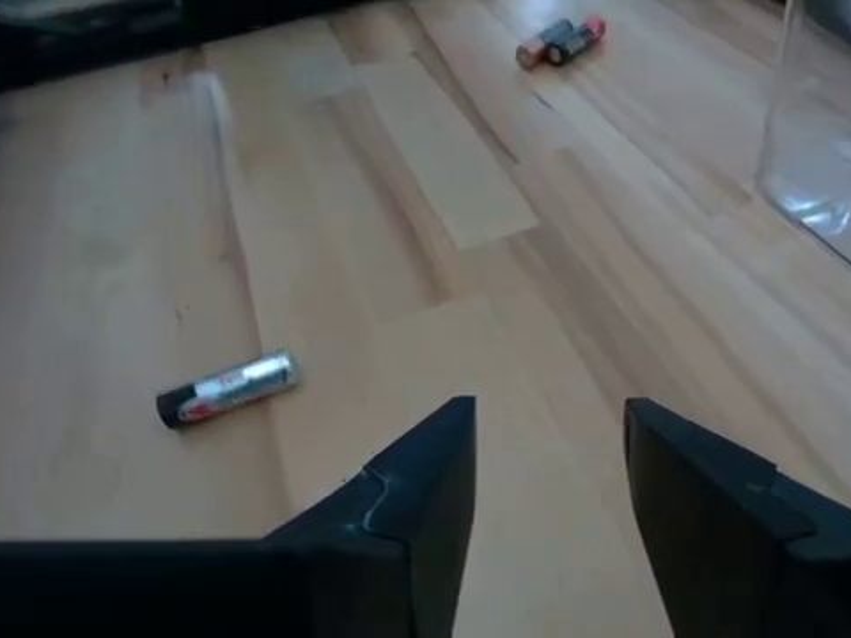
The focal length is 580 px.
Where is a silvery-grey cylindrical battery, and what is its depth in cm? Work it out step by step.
Position in the image: (229, 390)
Opposite edges: (161, 415), (295, 365)
Size in pixels = √((295 - 161)² + (415 - 365)²) = 143 px
Actual size ≈ 4.9 cm
Depth = focal length · actual size / size in pixels = 580 · 4.9 / 143 = 19.9 cm
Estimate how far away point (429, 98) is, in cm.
35.2
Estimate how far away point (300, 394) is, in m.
0.22
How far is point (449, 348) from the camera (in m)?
0.23
